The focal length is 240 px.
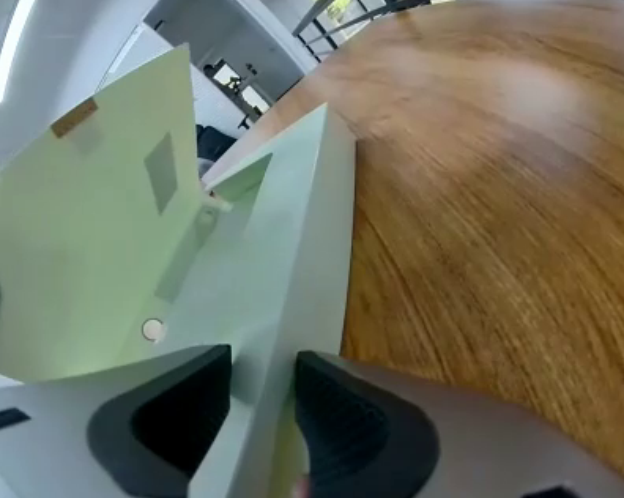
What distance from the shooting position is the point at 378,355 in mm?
128

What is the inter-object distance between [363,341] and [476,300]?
65 millimetres

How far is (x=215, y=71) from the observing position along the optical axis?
4.003 metres

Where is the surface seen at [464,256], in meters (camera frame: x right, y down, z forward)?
(0.085, 0.005, 0.127)

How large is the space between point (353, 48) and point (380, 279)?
2.139 feet

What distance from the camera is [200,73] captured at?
204.1 centimetres

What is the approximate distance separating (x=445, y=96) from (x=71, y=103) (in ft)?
12.711

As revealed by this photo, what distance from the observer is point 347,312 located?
0.156 meters

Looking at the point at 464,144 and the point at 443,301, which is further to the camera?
the point at 464,144

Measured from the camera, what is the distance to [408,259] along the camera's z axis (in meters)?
0.149

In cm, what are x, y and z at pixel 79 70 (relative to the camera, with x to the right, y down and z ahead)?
(-268.3, -216.1, 153.2)

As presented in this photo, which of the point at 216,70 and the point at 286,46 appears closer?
the point at 286,46

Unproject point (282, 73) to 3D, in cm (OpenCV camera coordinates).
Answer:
(-50.2, -381.1, 437.5)

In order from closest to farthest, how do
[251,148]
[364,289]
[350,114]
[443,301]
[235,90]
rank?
[443,301], [364,289], [350,114], [251,148], [235,90]

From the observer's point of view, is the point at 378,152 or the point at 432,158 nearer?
the point at 432,158

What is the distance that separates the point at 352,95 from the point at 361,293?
1.083 feet

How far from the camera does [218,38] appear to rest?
3538 millimetres

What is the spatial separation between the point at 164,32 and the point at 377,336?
583.3 cm

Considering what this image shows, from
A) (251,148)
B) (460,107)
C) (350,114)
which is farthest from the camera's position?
(251,148)

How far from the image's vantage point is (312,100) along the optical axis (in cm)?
46.5

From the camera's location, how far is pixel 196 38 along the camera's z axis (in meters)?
3.359

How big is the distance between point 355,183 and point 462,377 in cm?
17.5

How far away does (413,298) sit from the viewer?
0.134 m
